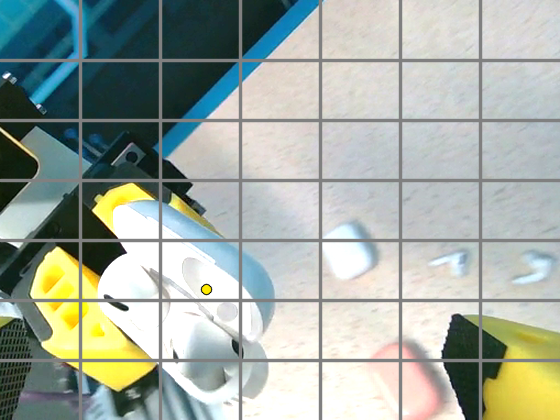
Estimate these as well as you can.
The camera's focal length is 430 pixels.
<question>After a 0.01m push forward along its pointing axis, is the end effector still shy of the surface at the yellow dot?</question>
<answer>yes</answer>
